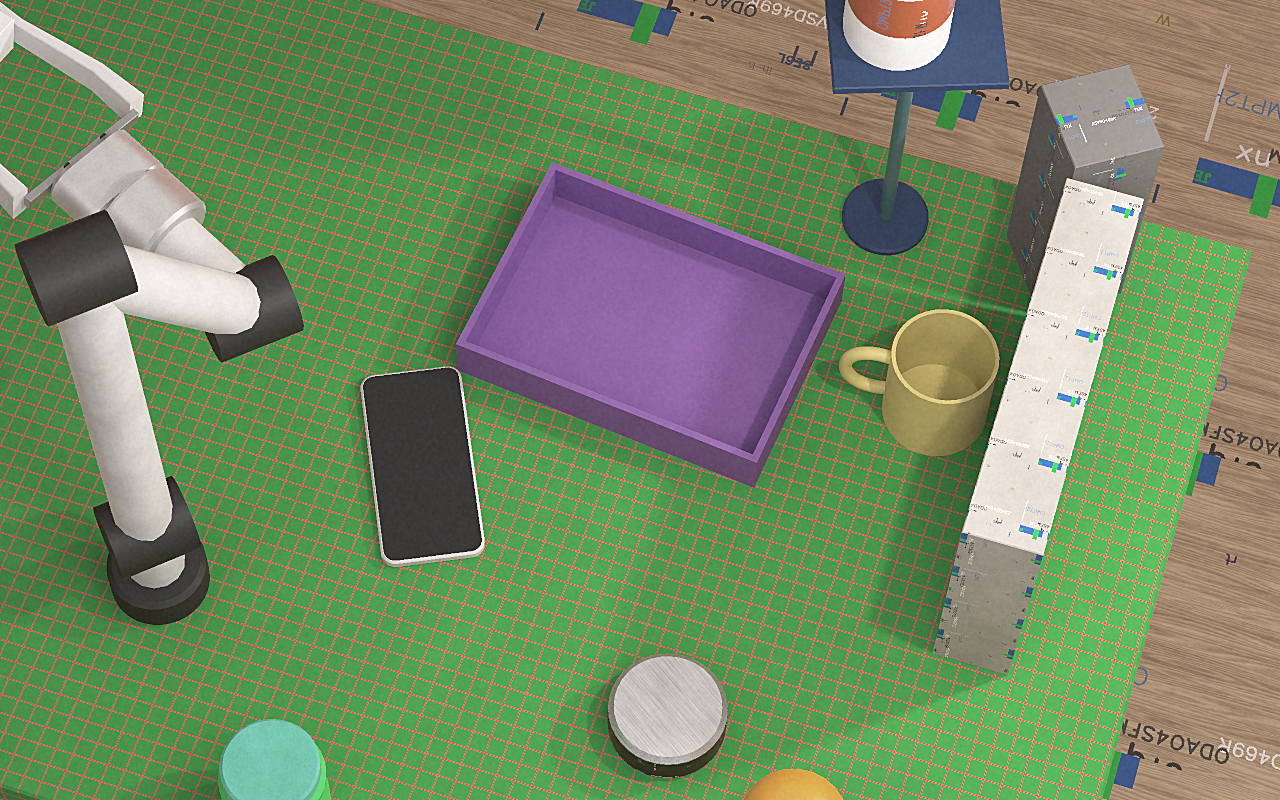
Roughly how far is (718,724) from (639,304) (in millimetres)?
364

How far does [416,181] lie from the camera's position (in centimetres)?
260.9

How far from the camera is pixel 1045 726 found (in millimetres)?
2405

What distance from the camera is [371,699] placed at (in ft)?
7.887

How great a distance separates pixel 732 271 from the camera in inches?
101.30

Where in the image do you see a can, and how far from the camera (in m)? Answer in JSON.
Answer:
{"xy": [667, 715], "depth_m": 2.365}

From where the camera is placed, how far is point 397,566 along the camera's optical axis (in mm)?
2451

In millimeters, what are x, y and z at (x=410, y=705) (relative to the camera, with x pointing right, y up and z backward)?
(-165, -219, -2402)

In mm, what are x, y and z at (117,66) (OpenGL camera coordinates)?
(-414, 264, -2653)

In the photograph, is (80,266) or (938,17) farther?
(938,17)

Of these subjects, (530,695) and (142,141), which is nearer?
(530,695)

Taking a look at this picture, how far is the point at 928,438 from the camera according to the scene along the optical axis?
2.482 meters

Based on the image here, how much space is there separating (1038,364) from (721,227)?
0.336 meters

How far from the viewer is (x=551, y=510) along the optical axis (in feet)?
8.128

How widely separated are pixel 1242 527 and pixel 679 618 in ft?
4.123

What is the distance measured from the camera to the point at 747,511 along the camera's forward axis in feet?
8.138

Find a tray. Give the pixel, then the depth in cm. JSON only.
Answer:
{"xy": [651, 323], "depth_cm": 255.0}

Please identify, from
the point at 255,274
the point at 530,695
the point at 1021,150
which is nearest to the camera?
the point at 255,274

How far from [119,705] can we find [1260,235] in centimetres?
173.2
